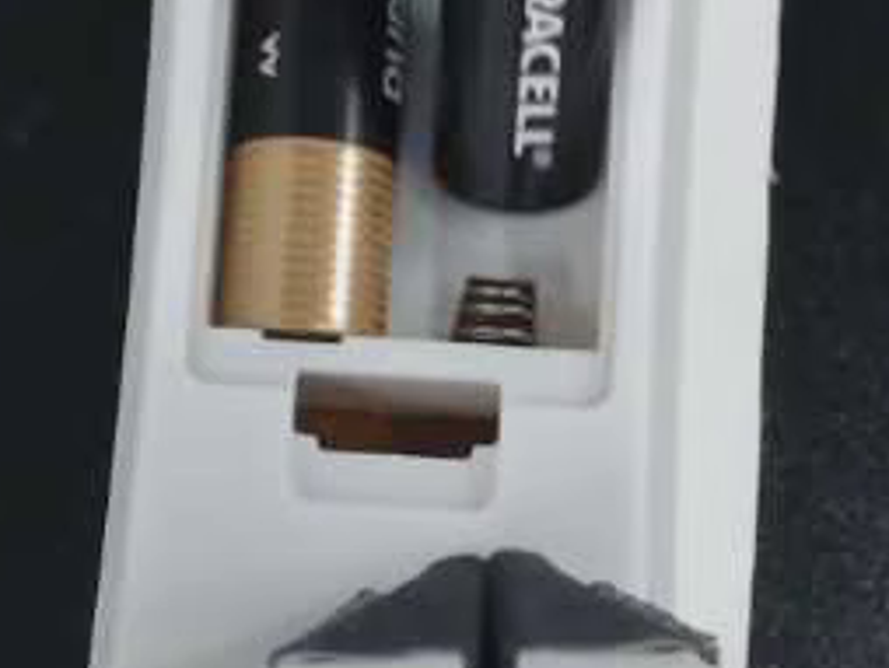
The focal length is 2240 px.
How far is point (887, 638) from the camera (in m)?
0.196
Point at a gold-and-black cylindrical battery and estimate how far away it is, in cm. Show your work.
Location: (320, 71)
Opposite edges: (239, 27), (407, 40)
Size in pixels = sqrt((407 - 239)**2 + (40 - 27)**2) = 169 px
True size ~ 1.4 cm
Depth = focal length * true size / size in pixels = 2240 * 1.4 / 169 = 18.6 cm
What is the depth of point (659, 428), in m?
0.172
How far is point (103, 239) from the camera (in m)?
0.199
